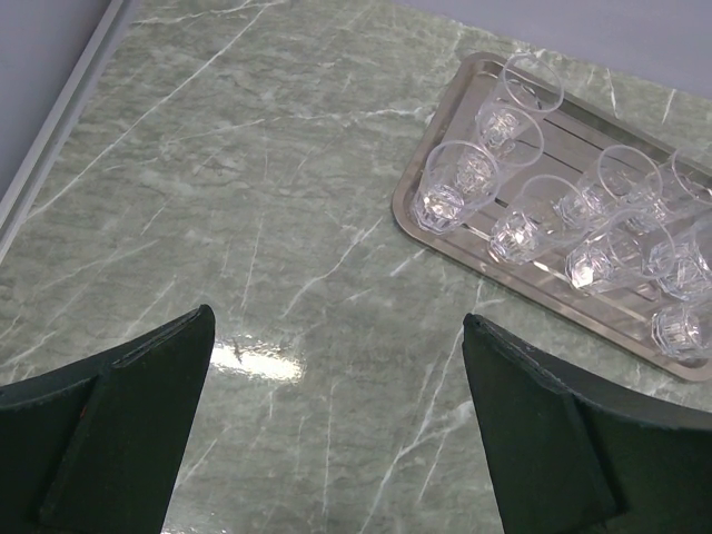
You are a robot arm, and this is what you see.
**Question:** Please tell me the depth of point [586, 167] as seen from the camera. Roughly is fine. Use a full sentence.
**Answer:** From the viewpoint of this photo, point [586, 167] is 48 cm away.

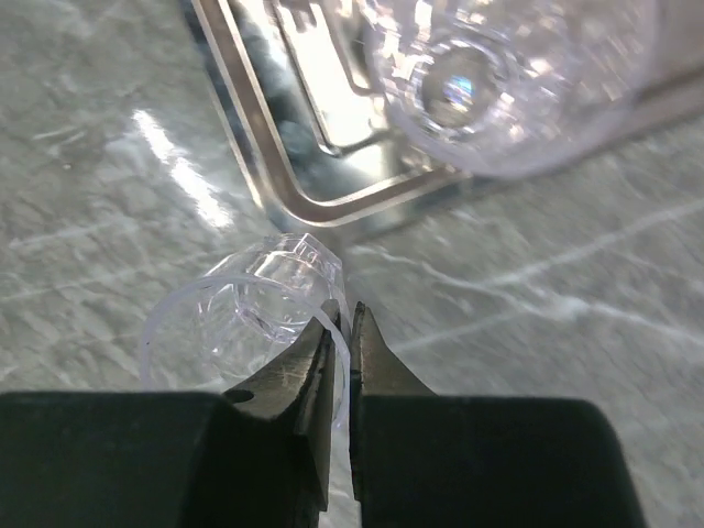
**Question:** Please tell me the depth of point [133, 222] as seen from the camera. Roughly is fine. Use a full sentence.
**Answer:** From the viewpoint of this photo, point [133, 222] is 24 cm away.

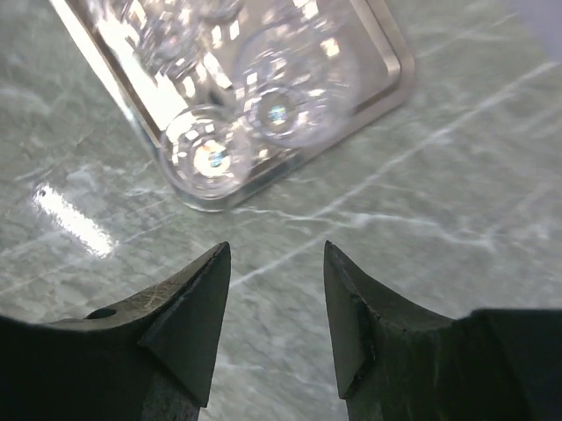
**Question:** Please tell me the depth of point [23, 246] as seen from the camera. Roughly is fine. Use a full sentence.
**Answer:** From the viewpoint of this photo, point [23, 246] is 29 cm away.

